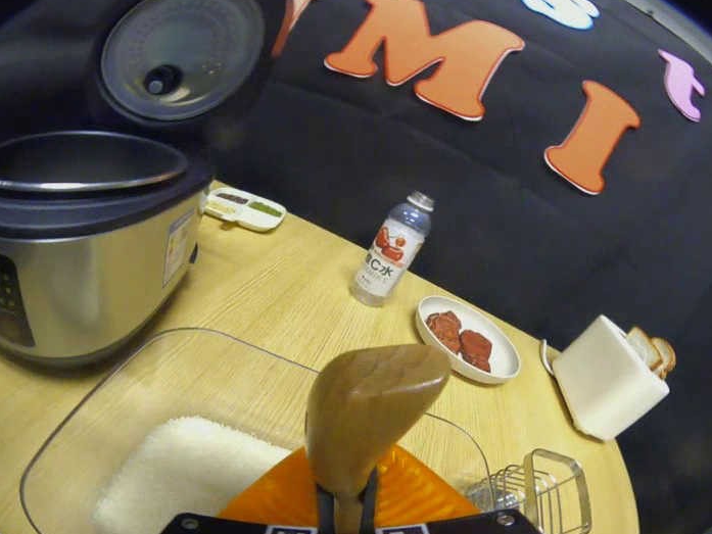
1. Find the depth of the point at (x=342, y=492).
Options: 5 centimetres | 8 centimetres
8 centimetres
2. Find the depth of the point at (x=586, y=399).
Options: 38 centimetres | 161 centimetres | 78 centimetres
38 centimetres
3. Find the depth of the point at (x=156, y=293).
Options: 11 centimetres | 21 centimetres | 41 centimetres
21 centimetres
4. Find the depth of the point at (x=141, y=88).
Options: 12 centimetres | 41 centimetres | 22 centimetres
22 centimetres
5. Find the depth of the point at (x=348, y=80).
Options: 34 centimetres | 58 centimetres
58 centimetres
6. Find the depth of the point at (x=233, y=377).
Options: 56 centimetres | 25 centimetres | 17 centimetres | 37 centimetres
25 centimetres
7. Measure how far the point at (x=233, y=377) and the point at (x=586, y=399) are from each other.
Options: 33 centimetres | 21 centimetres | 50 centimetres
50 centimetres
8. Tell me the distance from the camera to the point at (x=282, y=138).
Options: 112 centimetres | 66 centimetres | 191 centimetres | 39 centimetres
66 centimetres
